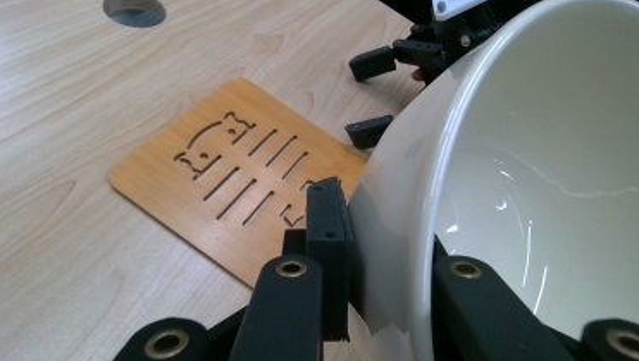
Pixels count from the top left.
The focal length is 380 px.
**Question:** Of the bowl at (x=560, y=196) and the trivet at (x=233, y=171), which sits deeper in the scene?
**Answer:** trivet

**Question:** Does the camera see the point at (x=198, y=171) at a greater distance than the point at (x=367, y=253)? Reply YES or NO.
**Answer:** YES

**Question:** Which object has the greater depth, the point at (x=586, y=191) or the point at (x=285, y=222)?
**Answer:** point at (x=285, y=222)

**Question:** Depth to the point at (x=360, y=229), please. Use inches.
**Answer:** 3.7

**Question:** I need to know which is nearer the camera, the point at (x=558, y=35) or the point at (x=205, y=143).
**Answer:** point at (x=558, y=35)

